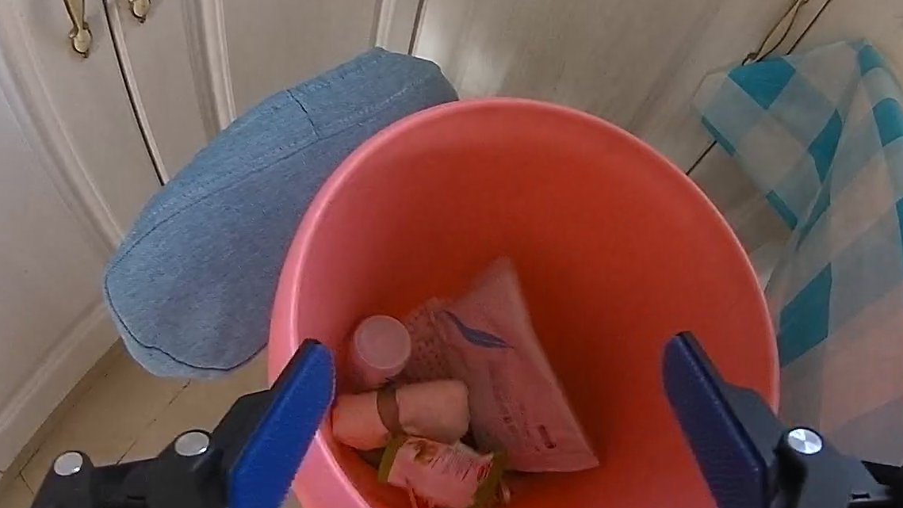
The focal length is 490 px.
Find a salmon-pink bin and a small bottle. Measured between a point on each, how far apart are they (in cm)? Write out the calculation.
Salmon-pink bin: pixel (584, 188), depth: about 26.0 cm
Small bottle: pixel (382, 346), depth: about 29.2 cm
Gap in the image plane: about 15.4 cm
Depth gap = 29.2 - 26.0 = 3.2 cm
Straight-line distance = sqrt(gap in the image plane^2 + depth gap^2) = sqrt(15.4^2 + 3.2^2) = 15.7 cm
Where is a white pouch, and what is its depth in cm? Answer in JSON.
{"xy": [513, 362], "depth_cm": 30.5}
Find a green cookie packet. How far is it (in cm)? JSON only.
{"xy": [441, 469], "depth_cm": 28.4}
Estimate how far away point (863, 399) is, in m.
0.144
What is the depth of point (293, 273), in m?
0.145
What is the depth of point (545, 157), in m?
0.249
